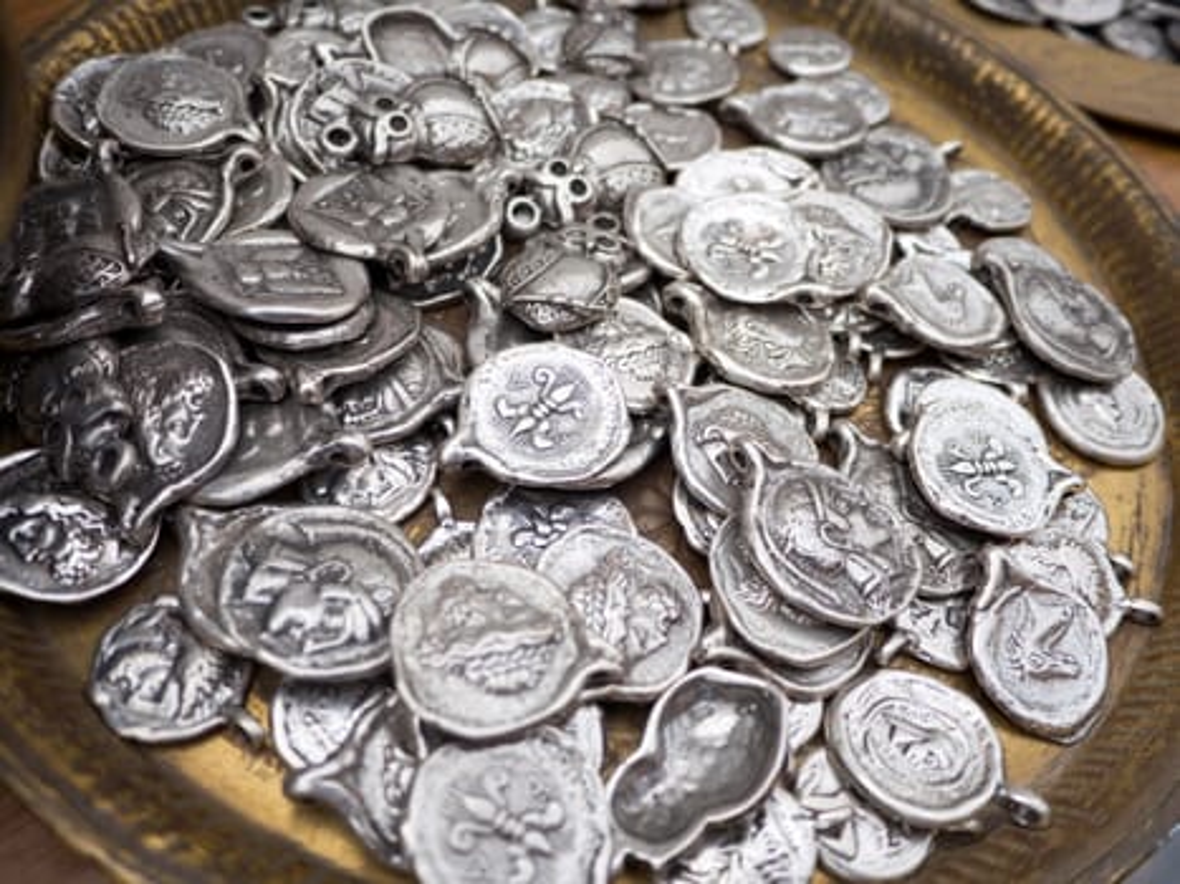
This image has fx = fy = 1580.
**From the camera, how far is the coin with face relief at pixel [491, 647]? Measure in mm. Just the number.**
188

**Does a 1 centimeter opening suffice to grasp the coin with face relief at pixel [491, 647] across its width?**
no

